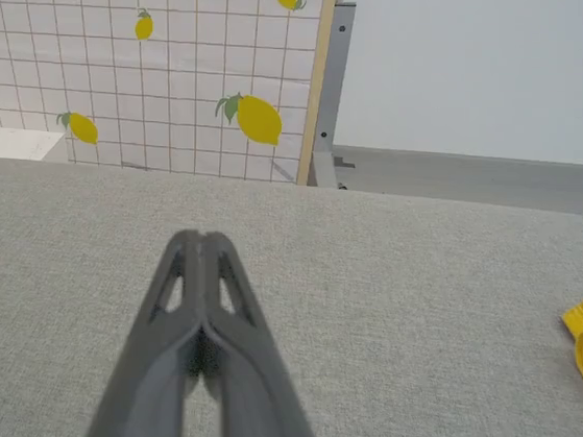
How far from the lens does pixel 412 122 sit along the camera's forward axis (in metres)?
1.11

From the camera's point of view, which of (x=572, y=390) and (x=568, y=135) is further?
(x=568, y=135)

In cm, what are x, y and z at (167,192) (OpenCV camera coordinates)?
(-9.9, -2.1, 40.7)

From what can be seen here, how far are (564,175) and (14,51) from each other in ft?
3.65

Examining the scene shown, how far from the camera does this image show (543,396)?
11.31 inches

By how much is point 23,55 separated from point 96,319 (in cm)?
76.3

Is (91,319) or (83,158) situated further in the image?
(83,158)

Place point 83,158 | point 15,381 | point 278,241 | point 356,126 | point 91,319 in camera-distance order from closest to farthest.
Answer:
point 15,381
point 91,319
point 278,241
point 83,158
point 356,126

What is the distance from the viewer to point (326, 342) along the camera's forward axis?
291mm

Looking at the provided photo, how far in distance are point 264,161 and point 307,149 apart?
7.9cm

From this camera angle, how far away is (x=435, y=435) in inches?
10.11

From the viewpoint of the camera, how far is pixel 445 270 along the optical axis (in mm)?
365

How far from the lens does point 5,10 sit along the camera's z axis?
2.624 feet

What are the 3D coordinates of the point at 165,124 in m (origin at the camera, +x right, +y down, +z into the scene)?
(-0.228, -0.172, 0.924)

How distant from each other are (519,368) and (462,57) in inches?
33.45

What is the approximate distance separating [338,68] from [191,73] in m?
0.29

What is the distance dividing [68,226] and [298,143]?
63.8cm

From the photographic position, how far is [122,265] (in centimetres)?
31.6

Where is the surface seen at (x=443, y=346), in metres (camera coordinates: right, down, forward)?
(0.080, 0.069, 0.304)

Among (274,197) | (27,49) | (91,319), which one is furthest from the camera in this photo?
(27,49)

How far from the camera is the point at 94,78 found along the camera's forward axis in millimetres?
873

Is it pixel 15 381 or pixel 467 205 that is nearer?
pixel 15 381

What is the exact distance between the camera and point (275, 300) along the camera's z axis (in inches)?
12.27
